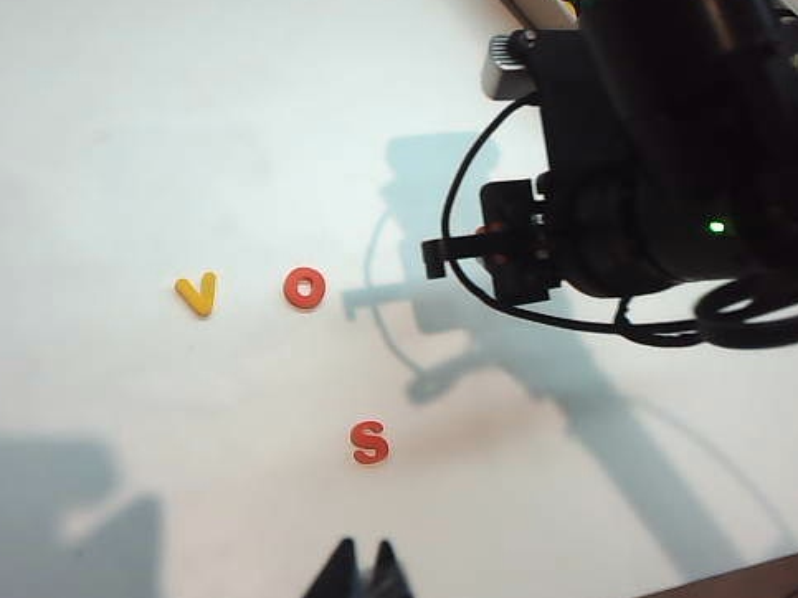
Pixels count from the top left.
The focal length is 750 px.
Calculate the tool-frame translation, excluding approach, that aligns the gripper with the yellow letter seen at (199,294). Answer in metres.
The sideways and vertical offset from the gripper's axis to the yellow letter seen at (199,294) is 0.127 metres to the left and 0.137 metres down.
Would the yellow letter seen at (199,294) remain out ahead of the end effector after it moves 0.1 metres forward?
yep
